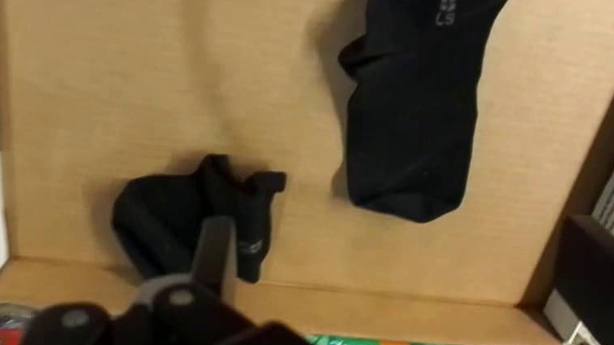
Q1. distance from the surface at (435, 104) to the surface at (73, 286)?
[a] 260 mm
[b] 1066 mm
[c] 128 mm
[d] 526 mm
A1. [a]

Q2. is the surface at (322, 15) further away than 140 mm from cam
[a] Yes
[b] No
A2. [a]

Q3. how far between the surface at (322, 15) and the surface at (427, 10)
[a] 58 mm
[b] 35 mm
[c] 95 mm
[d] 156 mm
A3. [a]

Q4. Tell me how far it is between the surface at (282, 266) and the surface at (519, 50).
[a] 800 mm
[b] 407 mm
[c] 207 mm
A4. [c]

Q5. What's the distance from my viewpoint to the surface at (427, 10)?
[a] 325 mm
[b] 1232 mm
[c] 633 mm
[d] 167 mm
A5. [a]

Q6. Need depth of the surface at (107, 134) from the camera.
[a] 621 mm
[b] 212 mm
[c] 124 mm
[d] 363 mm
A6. [d]

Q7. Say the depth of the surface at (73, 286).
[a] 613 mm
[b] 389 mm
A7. [b]

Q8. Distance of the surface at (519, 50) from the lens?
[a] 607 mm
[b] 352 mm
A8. [b]

